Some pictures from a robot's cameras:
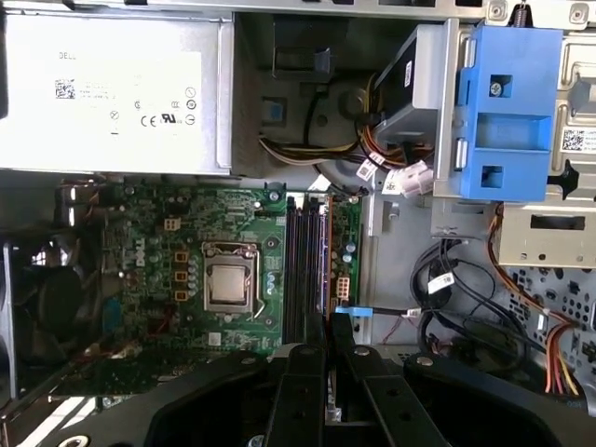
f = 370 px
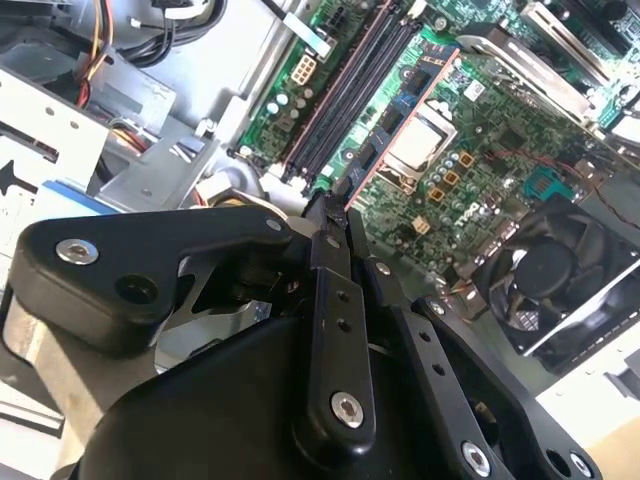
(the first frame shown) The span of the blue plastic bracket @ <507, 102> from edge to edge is 4 cm.
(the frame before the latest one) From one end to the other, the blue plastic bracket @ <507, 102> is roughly 8 cm.
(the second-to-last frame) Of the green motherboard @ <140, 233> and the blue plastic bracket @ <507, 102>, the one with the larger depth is the green motherboard.
